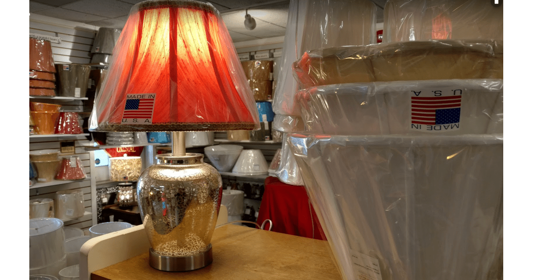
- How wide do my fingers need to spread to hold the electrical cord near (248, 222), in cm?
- ~0.7 centimeters
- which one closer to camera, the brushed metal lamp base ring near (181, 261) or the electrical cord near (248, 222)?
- the brushed metal lamp base ring
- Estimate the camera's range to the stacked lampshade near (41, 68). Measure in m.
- ~3.350 meters
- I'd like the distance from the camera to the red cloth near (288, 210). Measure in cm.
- ~297.0 centimeters
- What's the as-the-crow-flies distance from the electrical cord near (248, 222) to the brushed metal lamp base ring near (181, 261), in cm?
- ~30.5 centimeters
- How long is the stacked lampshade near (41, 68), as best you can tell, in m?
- ~0.362 meters
